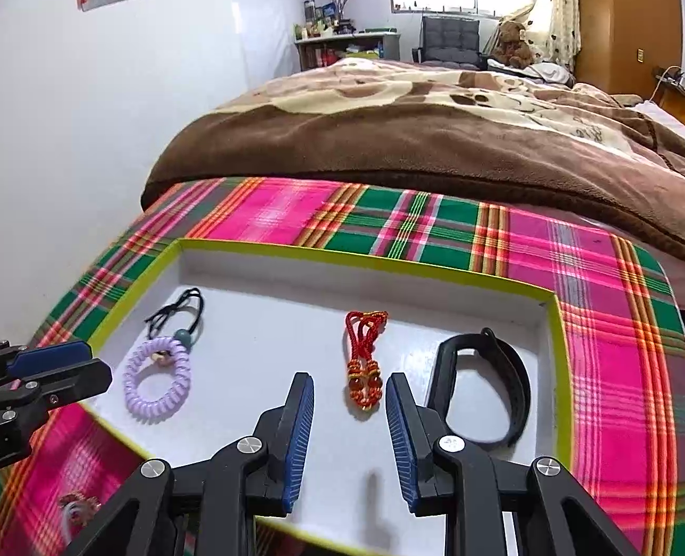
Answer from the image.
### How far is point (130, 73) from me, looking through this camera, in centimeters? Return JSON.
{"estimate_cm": 103.6}

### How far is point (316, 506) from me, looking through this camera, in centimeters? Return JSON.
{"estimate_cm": 12.2}

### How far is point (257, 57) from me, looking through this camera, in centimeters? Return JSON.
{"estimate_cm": 178.8}

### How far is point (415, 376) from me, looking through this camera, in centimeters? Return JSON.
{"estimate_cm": 16.8}

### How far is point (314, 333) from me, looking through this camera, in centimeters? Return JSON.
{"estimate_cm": 19.7}

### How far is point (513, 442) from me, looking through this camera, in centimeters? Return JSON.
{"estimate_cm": 12.3}

